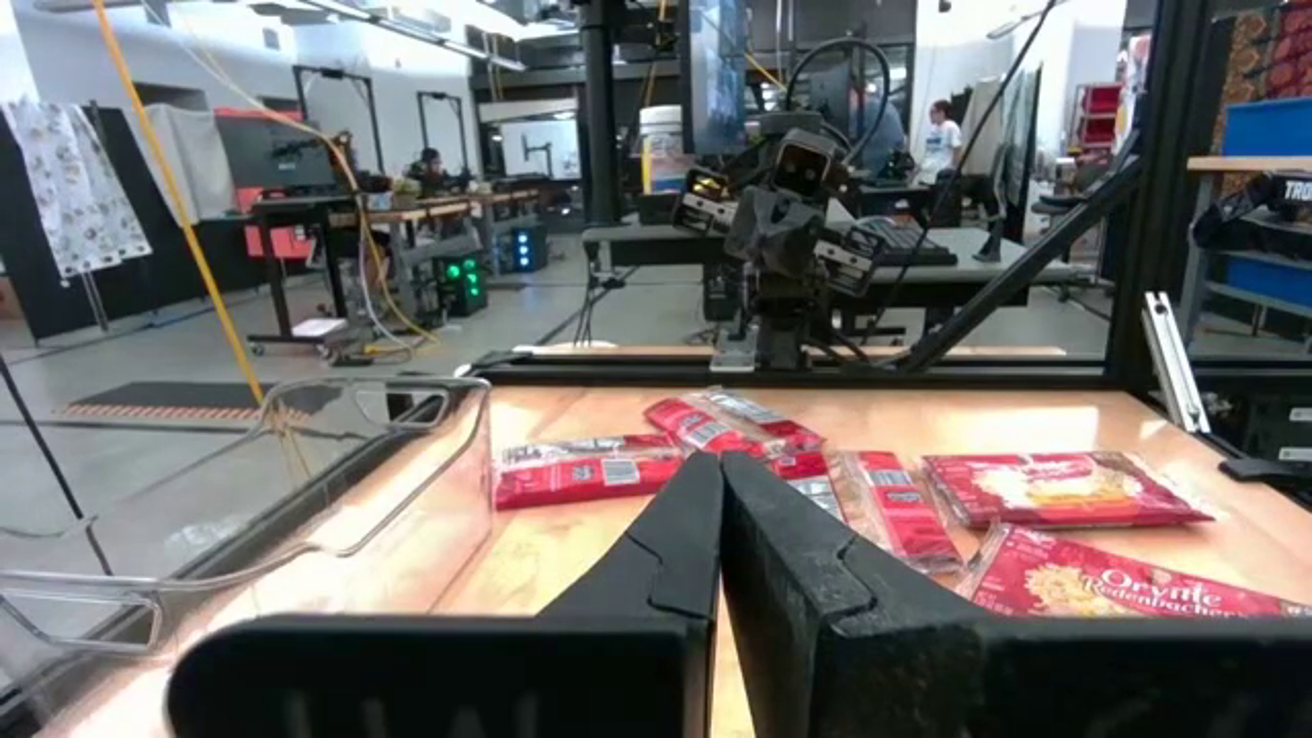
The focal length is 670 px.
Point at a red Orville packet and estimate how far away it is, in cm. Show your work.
Position in the image: (1046, 490)
Endpoints: (936, 491), (1171, 488)
Apparent size = √((1171 − 936)² + (491 − 488)²) = 235 px
Actual size ≈ 16.4 cm
Depth = focal length × actual size ÷ apparent size = 670 × 16.4 ÷ 235 = 46.8 cm
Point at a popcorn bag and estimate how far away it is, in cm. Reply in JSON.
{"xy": [562, 472], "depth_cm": 53.6}
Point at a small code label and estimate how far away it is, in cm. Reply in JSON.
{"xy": [618, 468], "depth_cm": 54.3}
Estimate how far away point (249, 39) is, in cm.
470.6
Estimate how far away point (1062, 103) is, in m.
4.943
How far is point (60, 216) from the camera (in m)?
4.716
